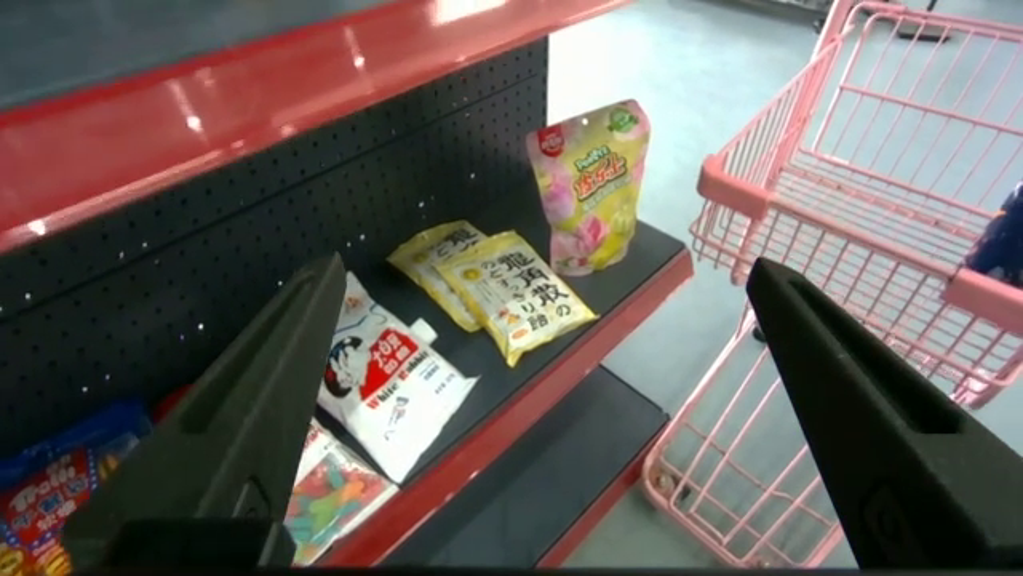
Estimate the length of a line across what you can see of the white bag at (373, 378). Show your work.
Real size ≈ 11.9 cm
Endpoints: (339, 420), (413, 332)
Size in the image = √((413 − 339)² + (420 − 332)²) = 115 px
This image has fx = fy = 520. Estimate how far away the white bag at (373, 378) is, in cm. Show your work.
Distance from the camera = focal length × real size ÷ size in the image = 520 × 11.9 ÷ 115 = 53.8 cm
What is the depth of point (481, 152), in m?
0.763
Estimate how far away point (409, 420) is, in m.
0.528
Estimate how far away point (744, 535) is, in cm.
87.5
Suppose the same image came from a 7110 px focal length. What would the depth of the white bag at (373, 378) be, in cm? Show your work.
Distance from the camera = focal length × real size ÷ size in the image = 7110 × 11.9 ÷ 115 = 735.7 cm
